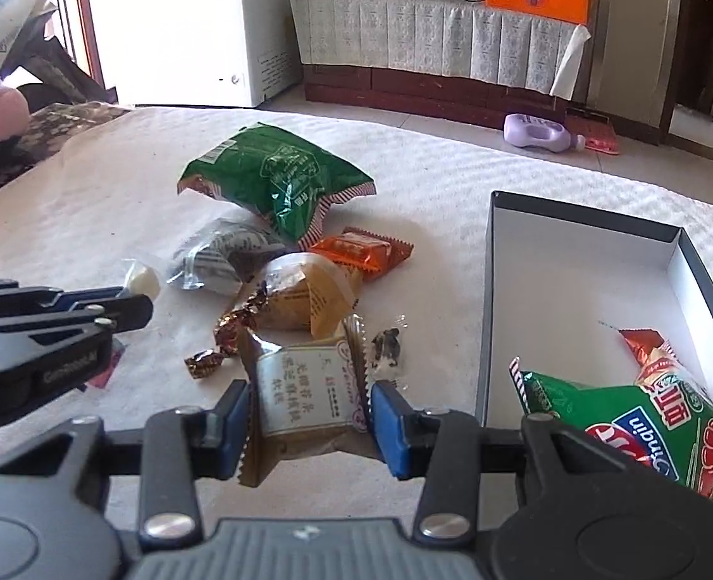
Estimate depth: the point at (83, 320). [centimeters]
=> 17.7 centimeters from the camera.
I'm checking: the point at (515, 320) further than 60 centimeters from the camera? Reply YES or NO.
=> NO
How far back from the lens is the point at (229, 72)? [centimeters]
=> I'd say 182.7 centimeters.
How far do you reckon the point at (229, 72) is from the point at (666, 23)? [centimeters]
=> Best guess: 200.7 centimeters.
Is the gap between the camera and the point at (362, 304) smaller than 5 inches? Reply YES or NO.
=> NO
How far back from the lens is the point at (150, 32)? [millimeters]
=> Close to 1796 millimeters.
